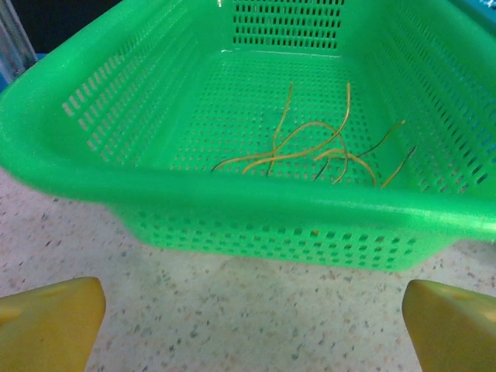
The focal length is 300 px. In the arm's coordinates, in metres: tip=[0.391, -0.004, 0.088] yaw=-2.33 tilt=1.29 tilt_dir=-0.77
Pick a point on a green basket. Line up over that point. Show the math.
Green basket: pixel (232, 197)
Where the gripper would land: (246, 369)
Gap right in the image: about -0.008 m
Gap up in the image: about 0.023 m
Image right, in the arm's axes = (cos(yaw), sin(yaw)) = (cos(-2.33), sin(-2.33)) = (-0.688, -0.725)
Image up, in the arm's axes = (-sin(yaw), cos(yaw)) = (0.725, -0.688)
Move = gap right * image right + gap up * image up = -0.008 * (-0.688, -0.725) + 0.023 * (0.725, -0.688) = (0.022, -0.010) m
Goal = tip + move = (0.391, -0.004) + (0.022, -0.010) = (0.413, -0.014) m
Length of the move = sqrt(0.022^2 + (-0.010)^2) = 0.024 m
Lined up to begin with (within 0.02 m)? 0.024 >= 0.02, so no
